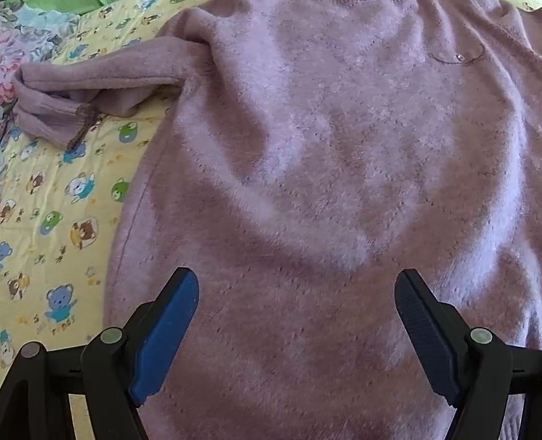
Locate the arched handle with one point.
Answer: not in this picture
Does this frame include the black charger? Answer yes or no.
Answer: no
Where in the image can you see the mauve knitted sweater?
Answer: 354,163
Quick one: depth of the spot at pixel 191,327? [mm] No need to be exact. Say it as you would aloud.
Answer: one hundred seventy-six millimetres
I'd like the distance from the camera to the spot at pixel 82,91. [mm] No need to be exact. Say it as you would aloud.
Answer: two hundred seventy-six millimetres
